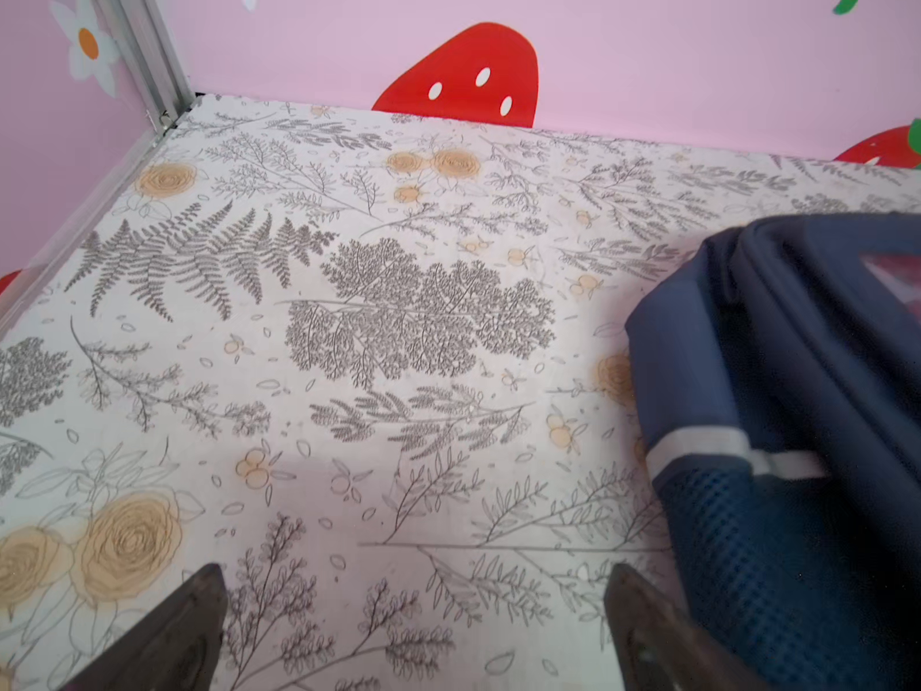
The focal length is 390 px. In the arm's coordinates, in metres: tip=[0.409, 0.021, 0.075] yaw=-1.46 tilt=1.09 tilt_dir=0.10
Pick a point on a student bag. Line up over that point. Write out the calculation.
Student bag: pixel (839, 419)
Where the gripper would land: (412, 612)
Error right in the picture ≈ 0.144 m
Error up in the picture ≈ 0.046 m
Picture right, in the arm's axes = (cos(yaw), sin(yaw)) = (cos(-1.46), sin(-1.46)) = (0.111, -0.994)
Picture up, in the arm's axes = (-sin(yaw), cos(yaw)) = (0.994, 0.111)
Move = error right · picture right + error up · picture up = 0.144 · (0.111, -0.994) + 0.046 · (0.994, 0.111) = (0.062, -0.138) m
Target = tip + move = (0.409, 0.021) + (0.062, -0.138) = (0.471, -0.117) m
Length of the move = √(0.062² + (-0.138)²) = 0.151 m
Lined up before the move (within 0.02 m)? 0.151 ≥ 0.02, so no
